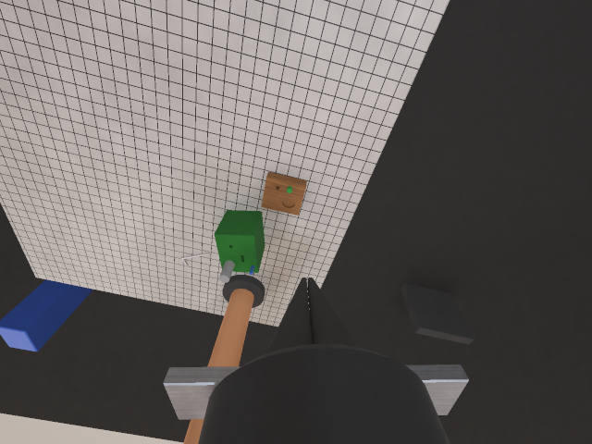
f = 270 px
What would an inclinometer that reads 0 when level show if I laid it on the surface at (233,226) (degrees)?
90°
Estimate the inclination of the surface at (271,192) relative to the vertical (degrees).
89°
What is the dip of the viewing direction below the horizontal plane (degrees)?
55°
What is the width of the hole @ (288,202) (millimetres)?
21 millimetres
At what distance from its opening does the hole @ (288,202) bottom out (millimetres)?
5 millimetres
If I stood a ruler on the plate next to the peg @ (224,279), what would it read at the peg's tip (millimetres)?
33 millimetres
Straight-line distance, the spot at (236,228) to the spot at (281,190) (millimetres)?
94 millimetres
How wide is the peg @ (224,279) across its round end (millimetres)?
17 millimetres
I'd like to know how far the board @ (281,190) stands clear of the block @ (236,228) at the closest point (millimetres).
20 millimetres
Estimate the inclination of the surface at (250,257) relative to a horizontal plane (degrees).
0°
